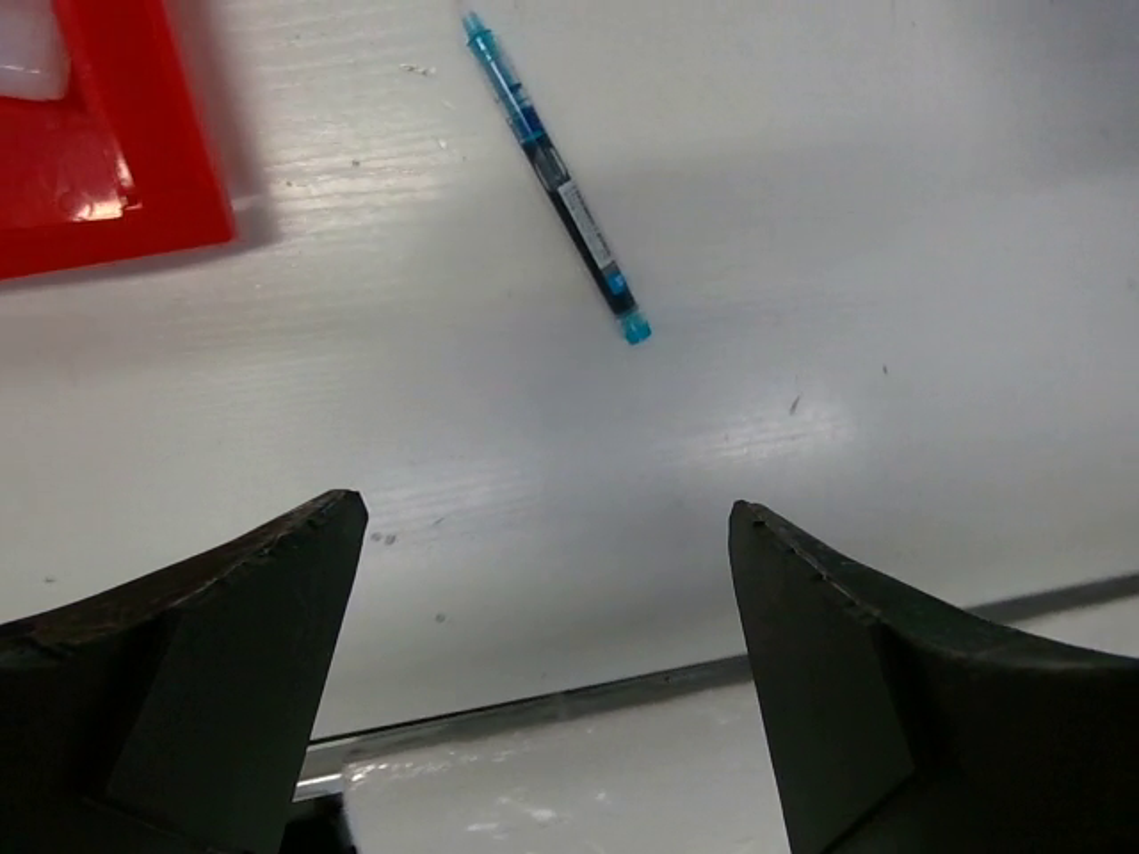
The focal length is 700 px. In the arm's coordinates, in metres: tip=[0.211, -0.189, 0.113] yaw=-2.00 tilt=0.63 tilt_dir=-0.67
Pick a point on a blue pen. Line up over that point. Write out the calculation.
Blue pen: at (531, 134)
Going straight down, the gripper lands at: (502, 399)
Error right in the picture ~ 0.010 m
Error up in the picture ~ 0.088 m
Picture right, in the arm's axes = (cos(yaw), sin(yaw)) = (cos(-2.00), sin(-2.00)) = (-0.416, -0.909)
Picture up, in the arm's axes = (-sin(yaw), cos(yaw)) = (0.909, -0.416)
Move = error right * picture right + error up * picture up = 0.010 * (-0.416, -0.909) + 0.088 * (0.909, -0.416) = (0.076, -0.046) m
Target = tip + move = (0.211, -0.189) + (0.076, -0.046) = (0.287, -0.235) m
Distance to move = sqrt(0.076**2 + (-0.046)**2) = 0.089 m
Lined up already (within 0.02 m)? 0.089 >= 0.02, so no
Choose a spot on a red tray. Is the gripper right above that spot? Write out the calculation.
Red tray: at (109, 178)
Going straight down, the gripper lands at: (502, 399)
Error right in the picture ~ -0.103 m
Error up in the picture ~ 0.071 m
Picture right, in the arm's axes = (cos(yaw), sin(yaw)) = (cos(-2.00), sin(-2.00)) = (-0.416, -0.909)
Picture up, in the arm's axes = (-sin(yaw), cos(yaw)) = (0.909, -0.416)
Move = error right * picture right + error up * picture up = -0.103 * (-0.416, -0.909) + 0.071 * (0.909, -0.416) = (0.107, 0.064) m
Target = tip + move = (0.211, -0.189) + (0.107, 0.064) = (0.318, -0.125) m
Distance to move = sqrt(0.107**2 + 0.064**2) = 0.125 m
Lined up (within 0.02 m)? 0.125 >= 0.02, so no
